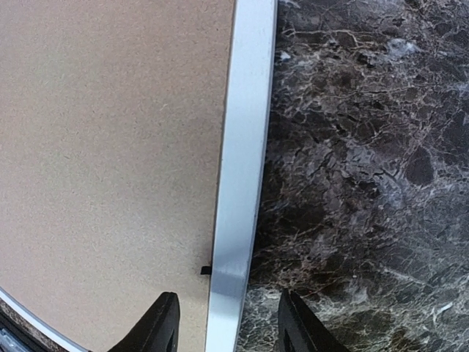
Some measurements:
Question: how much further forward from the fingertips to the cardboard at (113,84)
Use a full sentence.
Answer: The axial distance from the jaws to the cardboard at (113,84) is 0.062 m.

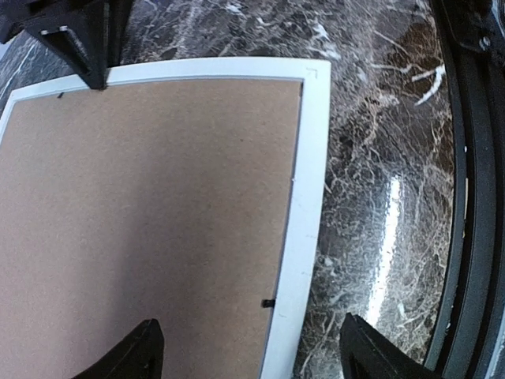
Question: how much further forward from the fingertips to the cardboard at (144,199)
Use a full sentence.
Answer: The axial distance from the jaws to the cardboard at (144,199) is 0.098 m.

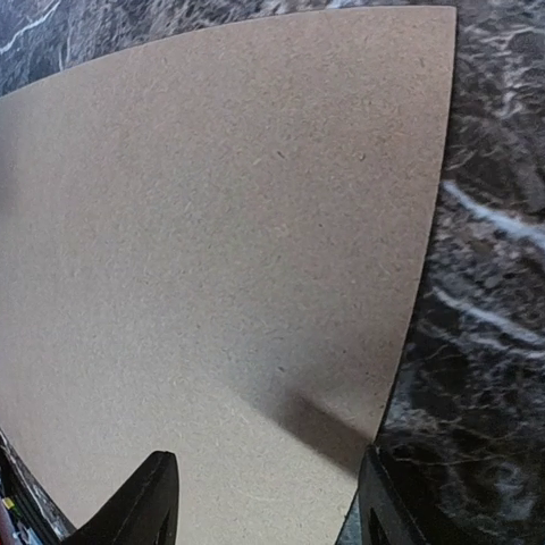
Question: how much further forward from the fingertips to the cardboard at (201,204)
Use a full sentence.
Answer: The axial distance from the jaws to the cardboard at (201,204) is 0.056 m.

